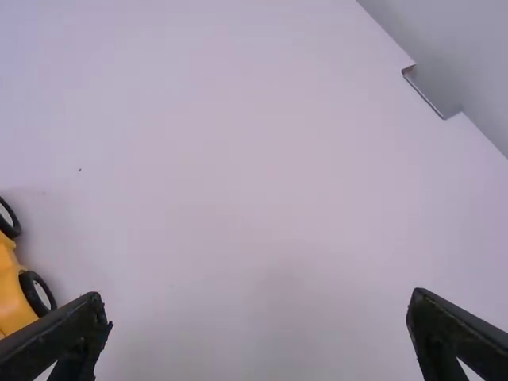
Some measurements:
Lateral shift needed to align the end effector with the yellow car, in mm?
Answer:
98 left
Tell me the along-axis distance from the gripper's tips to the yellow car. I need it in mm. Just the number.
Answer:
28
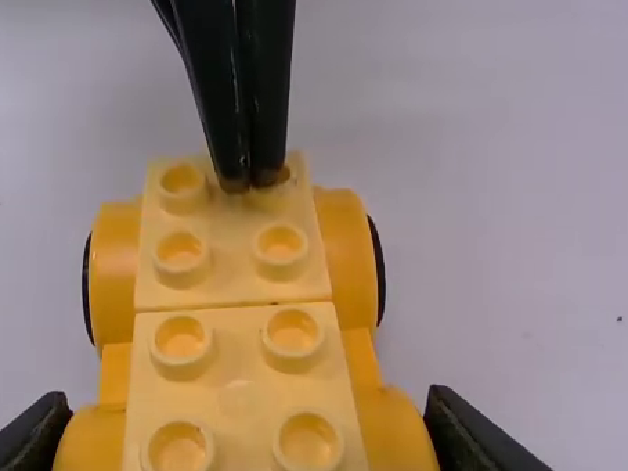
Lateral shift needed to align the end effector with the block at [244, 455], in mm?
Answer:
1 left
